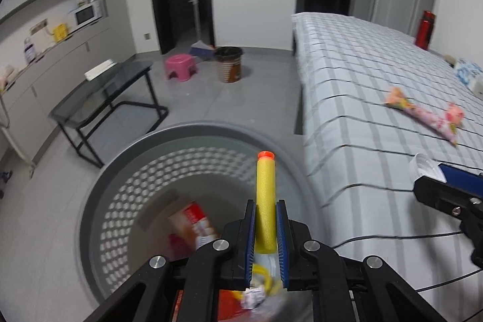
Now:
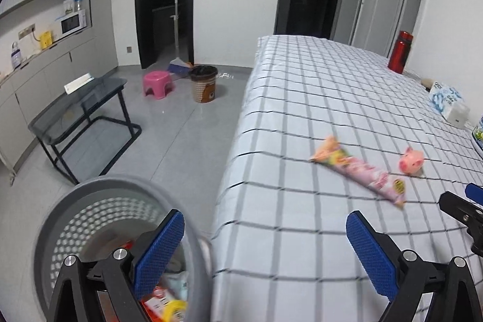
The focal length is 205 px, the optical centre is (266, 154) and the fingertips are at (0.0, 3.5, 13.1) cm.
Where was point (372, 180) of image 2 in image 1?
[433, 121]
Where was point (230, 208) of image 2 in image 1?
[334, 137]
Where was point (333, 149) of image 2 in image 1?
[399, 96]
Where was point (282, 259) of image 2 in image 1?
[391, 174]
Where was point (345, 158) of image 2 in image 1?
[410, 104]
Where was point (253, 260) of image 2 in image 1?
[370, 175]
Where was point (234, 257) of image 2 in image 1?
[356, 172]
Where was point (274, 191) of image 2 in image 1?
[366, 123]
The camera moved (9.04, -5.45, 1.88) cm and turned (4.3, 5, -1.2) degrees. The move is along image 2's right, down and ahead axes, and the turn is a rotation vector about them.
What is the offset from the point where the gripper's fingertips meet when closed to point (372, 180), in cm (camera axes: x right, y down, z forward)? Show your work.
In image 1: (433, 121)
Lens distortion: too large to triangulate
Estimated depth ≈ 21.1 cm
Right of the camera ≈ 12.1 cm
Down from the camera ≈ 3.0 cm
From the fingertips = (right, down, depth) − fingertips = (12.1, 3.0, 21.1) − (0.0, 3.5, 13.1) = (12.1, -0.5, 8.0) cm
Between the fingers? no
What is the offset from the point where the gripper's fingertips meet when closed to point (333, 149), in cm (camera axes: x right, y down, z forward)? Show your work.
In image 1: (399, 96)
Lens distortion: too large to triangulate
Estimated depth ≈ 24.3 cm
Right of the camera ≈ 8.2 cm
Down from the camera ≈ -0.6 cm
From the fingertips = (right, down, depth) − fingertips = (8.2, -0.6, 24.3) − (0.0, 3.5, 13.1) = (8.2, -4.1, 11.2) cm
Between the fingers? no
